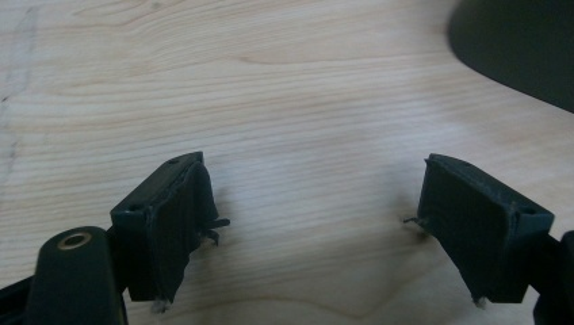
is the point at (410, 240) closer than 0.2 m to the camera Yes.
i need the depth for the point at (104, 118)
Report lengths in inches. Approximately 4.7 in.
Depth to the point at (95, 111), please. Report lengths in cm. Approximately 12.1 cm.
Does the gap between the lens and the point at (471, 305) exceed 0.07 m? Yes.
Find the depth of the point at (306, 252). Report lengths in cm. Approximately 9.7 cm.
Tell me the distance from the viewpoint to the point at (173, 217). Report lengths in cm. Approximately 6.9 cm.
